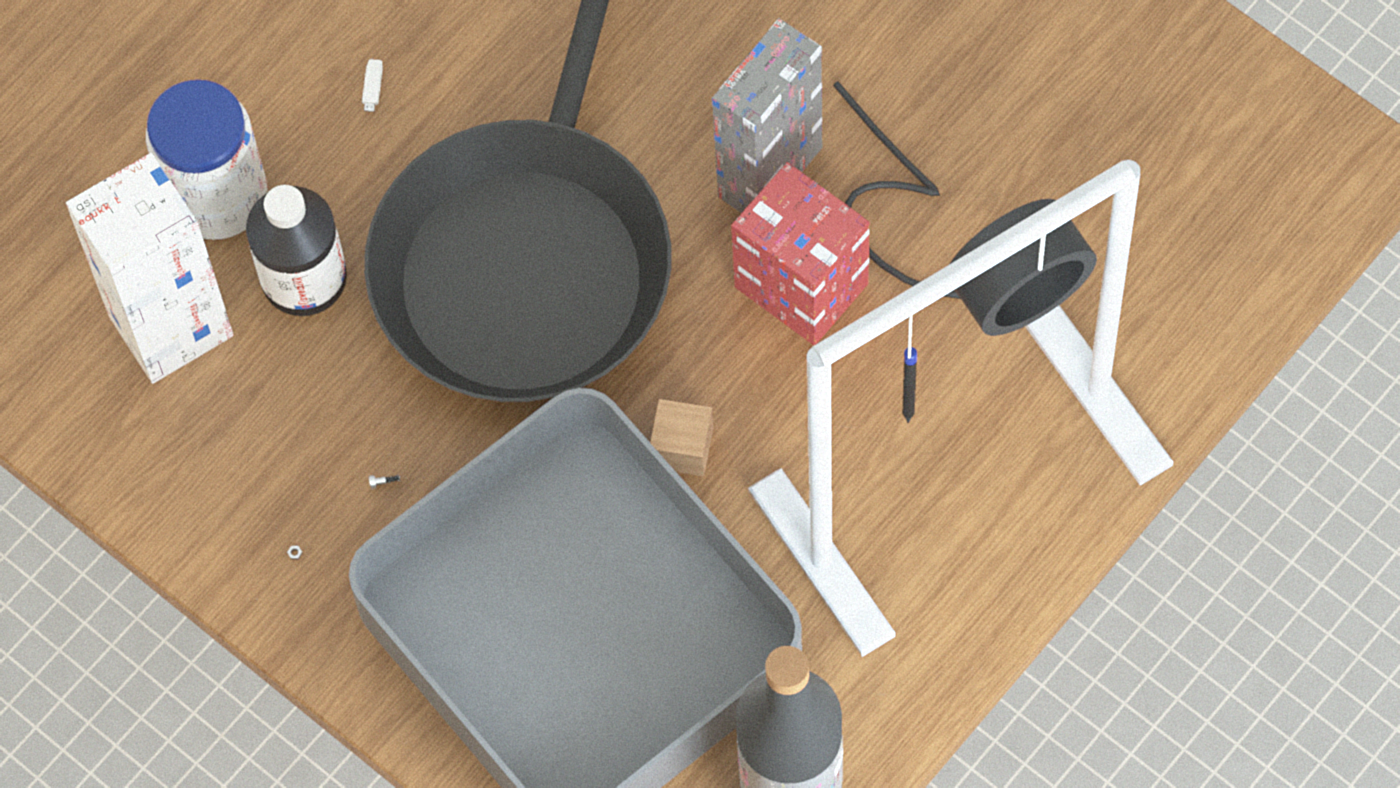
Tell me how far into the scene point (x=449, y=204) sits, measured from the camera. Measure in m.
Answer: 3.63 metres.
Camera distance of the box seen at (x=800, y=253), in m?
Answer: 3.47 metres.
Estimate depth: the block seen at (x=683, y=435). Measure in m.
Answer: 3.51 metres.
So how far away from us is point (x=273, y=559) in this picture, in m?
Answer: 3.52 metres.
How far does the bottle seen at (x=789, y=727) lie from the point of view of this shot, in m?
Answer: 3.22 metres.
